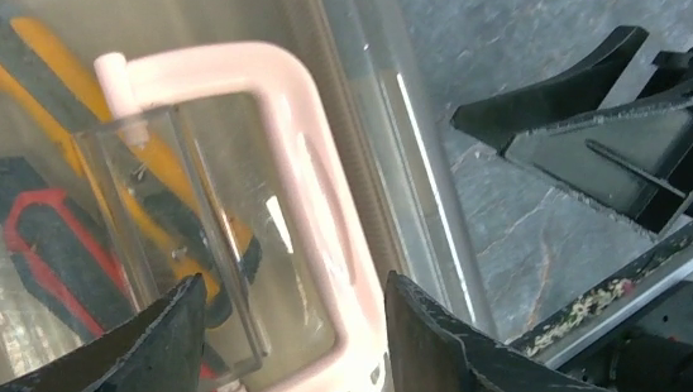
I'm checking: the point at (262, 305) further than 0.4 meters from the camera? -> Nope
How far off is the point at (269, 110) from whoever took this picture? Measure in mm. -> 162
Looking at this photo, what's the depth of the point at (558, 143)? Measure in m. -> 0.257
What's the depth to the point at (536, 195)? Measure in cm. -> 46.3
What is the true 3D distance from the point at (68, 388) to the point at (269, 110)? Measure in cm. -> 10.6
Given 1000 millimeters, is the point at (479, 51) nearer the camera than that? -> Yep
